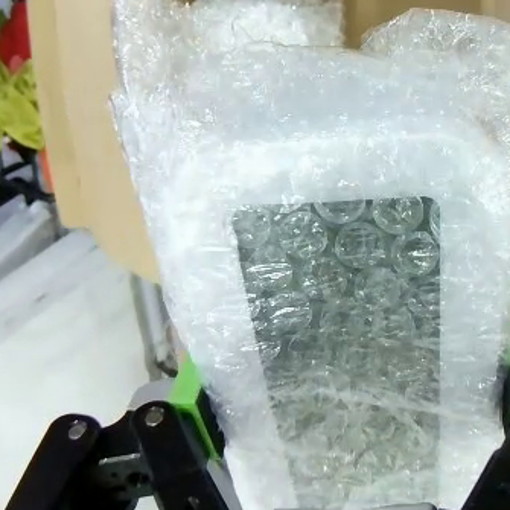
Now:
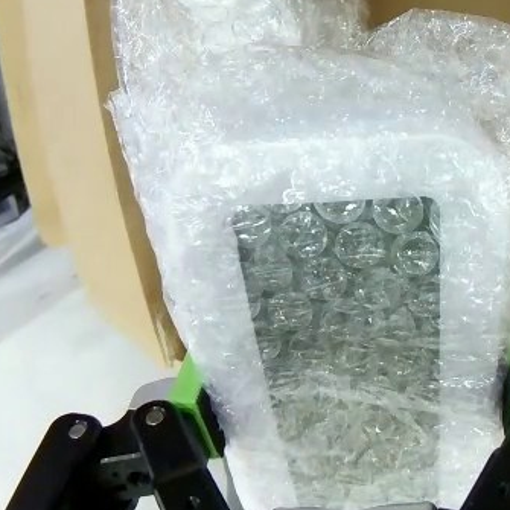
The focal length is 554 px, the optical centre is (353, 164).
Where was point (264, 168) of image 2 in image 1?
moved
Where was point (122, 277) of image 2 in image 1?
hidden
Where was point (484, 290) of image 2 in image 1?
moved
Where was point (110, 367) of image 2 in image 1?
[74, 389]
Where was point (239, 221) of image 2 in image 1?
moved
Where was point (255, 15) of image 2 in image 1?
[276, 22]
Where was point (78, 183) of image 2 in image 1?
hidden
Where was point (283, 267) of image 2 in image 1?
moved
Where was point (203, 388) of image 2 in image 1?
on the gripper
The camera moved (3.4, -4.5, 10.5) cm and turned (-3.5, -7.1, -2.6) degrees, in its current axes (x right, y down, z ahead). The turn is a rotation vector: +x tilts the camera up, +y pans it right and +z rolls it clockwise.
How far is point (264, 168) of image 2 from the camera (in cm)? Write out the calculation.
Match in image 1: it moved, so can't triangulate
Depth ≈ 9.7 cm
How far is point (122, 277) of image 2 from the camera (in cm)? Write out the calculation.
Match in image 1: hidden, so can't triangulate
Depth ≈ 25.9 cm
